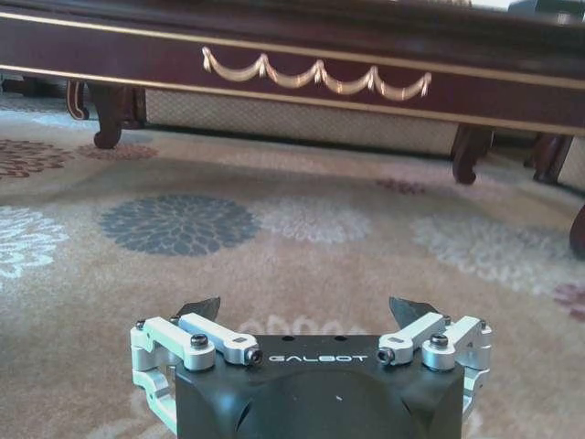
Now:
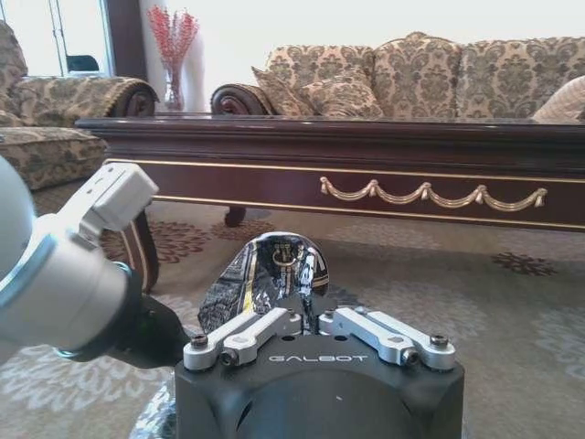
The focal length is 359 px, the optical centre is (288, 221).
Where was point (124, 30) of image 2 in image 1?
out of view
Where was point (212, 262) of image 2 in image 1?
[75, 177]
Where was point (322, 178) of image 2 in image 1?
[204, 50]
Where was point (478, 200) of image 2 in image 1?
[370, 87]
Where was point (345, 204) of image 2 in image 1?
[232, 85]
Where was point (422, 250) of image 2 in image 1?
[313, 173]
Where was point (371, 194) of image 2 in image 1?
[261, 74]
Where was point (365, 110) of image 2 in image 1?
hidden
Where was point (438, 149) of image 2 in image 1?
[332, 23]
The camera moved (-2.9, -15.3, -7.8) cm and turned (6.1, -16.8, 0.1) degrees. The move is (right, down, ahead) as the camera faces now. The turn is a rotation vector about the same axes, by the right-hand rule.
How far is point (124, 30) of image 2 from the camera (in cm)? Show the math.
Same point in image 1: out of view, so can't triangulate
Depth by eye ~ 270.0 cm
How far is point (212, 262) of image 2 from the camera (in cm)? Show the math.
Same point in image 1: (75, 177)
Lens distortion: small
Corrected for the turn = (75, 177) rotated by (-6.1, 16.8, -0.1) degrees = (200, 219)
Shift in y = 219 - 262 = -43 px
Pixels from centre = 219 - 221 = -2 px
Depth = (focal length * move down - pixels from centre * move ahead) / shift = (359 * (-15.3) - (-2) * (-7.8)) / (-43) = (-5492.7 - 15.6) / (-43) = -5508.3 / (-43) = 128.1 cm
